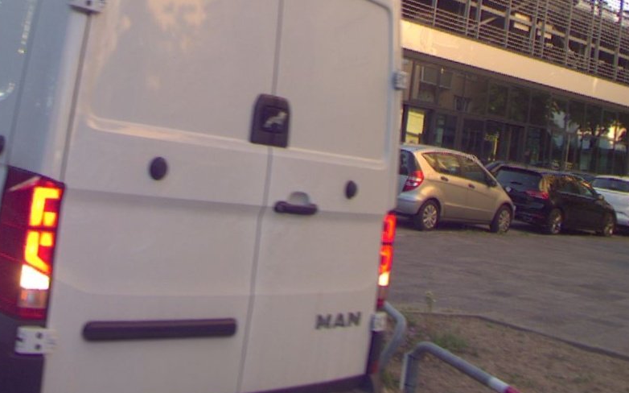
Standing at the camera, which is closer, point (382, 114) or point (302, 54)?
point (302, 54)

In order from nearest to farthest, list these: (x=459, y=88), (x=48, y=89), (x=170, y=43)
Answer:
(x=48, y=89) → (x=170, y=43) → (x=459, y=88)

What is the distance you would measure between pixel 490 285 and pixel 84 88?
793cm

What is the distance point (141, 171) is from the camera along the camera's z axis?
8.27 ft

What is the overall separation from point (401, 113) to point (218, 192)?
1.17 metres

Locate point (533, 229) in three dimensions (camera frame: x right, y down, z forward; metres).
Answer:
(5.00, 0.67, 20.04)

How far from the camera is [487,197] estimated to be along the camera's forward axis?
1713 cm

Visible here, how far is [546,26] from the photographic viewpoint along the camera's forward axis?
37.2m

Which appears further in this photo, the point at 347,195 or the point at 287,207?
the point at 347,195

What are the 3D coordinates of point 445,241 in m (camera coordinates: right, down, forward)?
(2.08, 0.67, 13.80)

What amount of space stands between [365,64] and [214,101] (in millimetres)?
886

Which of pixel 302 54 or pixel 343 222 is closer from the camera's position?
pixel 302 54

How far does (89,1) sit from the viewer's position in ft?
7.67

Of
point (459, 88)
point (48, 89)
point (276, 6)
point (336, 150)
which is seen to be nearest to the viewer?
point (48, 89)

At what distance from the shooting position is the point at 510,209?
17900mm

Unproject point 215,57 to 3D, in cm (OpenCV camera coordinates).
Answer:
(-34, -46, 272)

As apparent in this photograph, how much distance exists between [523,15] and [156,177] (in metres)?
35.5

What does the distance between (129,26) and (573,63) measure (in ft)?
137

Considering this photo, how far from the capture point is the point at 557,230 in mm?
19423

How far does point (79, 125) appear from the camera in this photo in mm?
2376

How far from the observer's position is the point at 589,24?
133 feet

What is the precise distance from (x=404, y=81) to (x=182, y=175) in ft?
4.28

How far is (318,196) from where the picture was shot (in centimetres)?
317
